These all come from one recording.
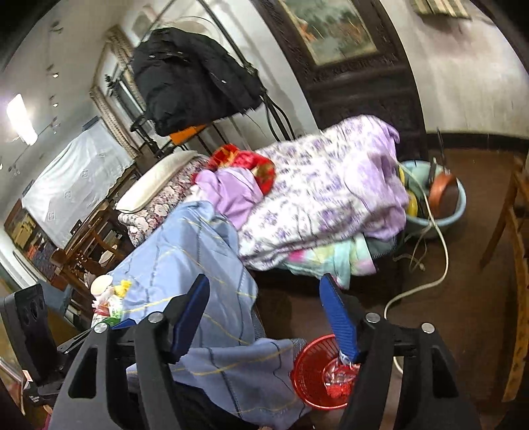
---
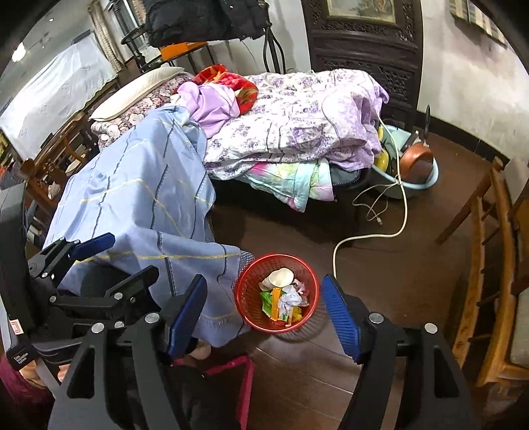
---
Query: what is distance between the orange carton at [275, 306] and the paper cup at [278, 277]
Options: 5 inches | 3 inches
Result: 3 inches
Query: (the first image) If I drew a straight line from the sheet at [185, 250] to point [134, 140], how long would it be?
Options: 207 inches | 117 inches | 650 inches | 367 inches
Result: 117 inches
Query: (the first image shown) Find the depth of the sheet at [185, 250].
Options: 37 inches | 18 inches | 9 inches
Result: 18 inches
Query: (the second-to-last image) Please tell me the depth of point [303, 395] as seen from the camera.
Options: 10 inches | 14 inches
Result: 14 inches
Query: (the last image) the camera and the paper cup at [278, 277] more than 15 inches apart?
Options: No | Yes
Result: Yes
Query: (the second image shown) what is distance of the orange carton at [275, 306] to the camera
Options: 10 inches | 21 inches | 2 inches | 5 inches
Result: 21 inches
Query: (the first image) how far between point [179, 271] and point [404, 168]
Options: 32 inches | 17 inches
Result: 32 inches
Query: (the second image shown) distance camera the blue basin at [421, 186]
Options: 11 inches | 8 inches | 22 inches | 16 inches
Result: 22 inches
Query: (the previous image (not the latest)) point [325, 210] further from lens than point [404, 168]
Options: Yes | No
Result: No
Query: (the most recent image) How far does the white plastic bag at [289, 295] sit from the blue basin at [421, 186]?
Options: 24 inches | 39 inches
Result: 24 inches
